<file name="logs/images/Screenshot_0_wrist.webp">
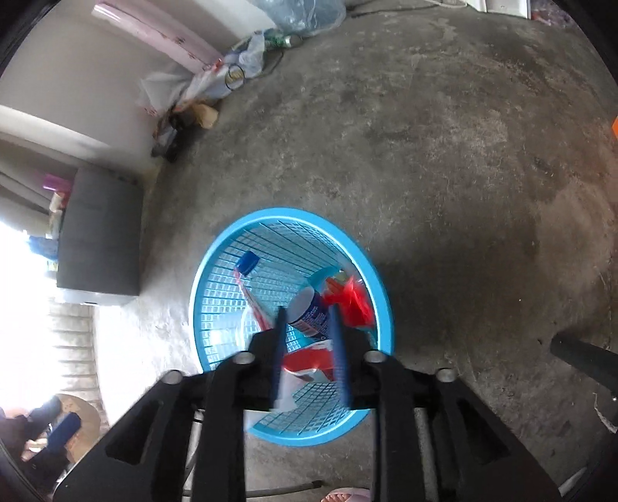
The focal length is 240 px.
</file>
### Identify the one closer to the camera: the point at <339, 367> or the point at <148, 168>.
the point at <339, 367>

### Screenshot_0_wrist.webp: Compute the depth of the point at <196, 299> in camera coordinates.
27.0 cm

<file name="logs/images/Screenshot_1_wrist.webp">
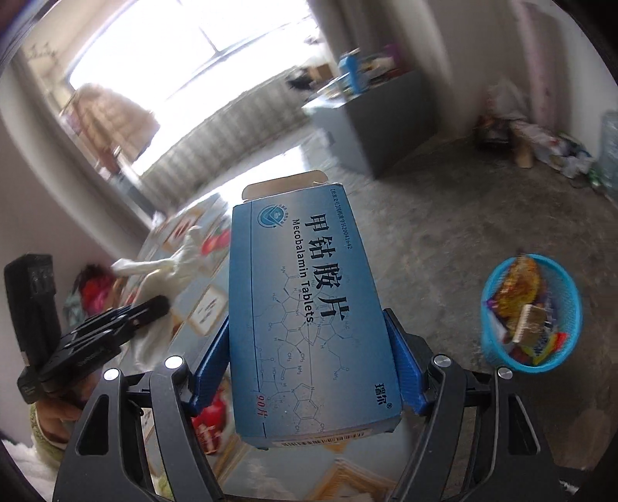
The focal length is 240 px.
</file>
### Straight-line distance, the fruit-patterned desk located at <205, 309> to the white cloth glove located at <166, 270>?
13.4 cm

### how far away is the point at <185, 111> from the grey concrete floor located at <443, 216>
232.4 cm

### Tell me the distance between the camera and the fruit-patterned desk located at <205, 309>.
30.6 cm

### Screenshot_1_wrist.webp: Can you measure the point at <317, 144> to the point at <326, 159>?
30.4 cm

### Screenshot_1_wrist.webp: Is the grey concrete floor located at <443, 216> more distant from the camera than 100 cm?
nope

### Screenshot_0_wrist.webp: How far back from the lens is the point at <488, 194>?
28.6 cm

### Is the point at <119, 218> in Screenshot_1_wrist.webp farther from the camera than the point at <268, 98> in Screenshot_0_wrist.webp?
yep

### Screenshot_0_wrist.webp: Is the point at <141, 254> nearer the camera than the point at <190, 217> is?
nope

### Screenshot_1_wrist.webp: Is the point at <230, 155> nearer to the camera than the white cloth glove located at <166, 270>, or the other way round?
the white cloth glove located at <166, 270>

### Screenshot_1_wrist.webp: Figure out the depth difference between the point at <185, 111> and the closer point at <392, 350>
167.7 cm

